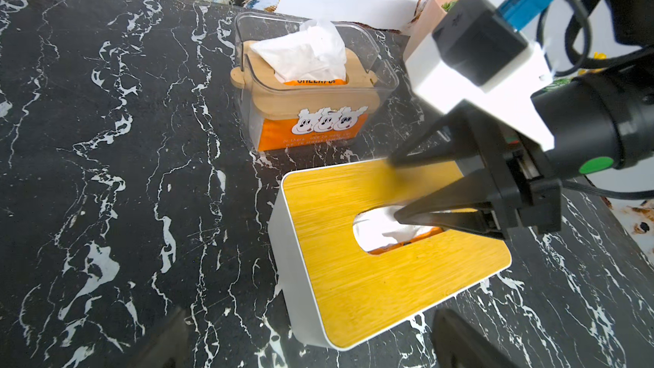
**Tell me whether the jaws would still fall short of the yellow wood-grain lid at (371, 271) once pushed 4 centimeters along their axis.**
Yes.

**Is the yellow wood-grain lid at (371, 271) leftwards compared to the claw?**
No.

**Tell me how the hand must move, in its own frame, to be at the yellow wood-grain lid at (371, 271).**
4.4 centimeters right, 5.9 centimeters down and 8.0 centimeters forward.

